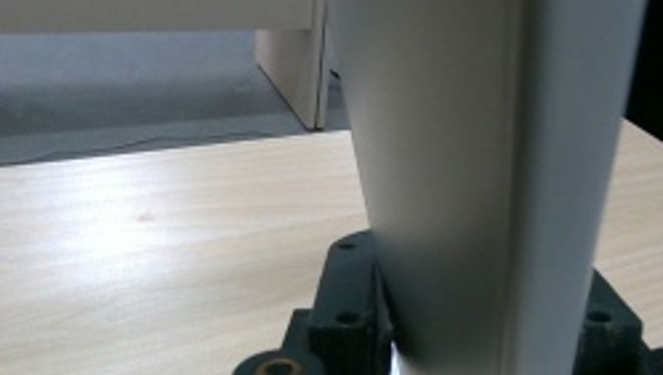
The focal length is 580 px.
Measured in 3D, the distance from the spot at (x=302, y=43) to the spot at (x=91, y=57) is 2.8 feet.
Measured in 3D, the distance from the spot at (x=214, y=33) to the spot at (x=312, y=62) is 2.9 feet.
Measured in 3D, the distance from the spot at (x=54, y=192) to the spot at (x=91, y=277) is 0.3 feet.
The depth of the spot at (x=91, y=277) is 1.1 feet.
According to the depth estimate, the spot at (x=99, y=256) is 1.2 feet from the camera.
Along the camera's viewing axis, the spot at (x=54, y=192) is 1.3 feet out.
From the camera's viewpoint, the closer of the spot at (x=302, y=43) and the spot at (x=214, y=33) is the spot at (x=302, y=43).
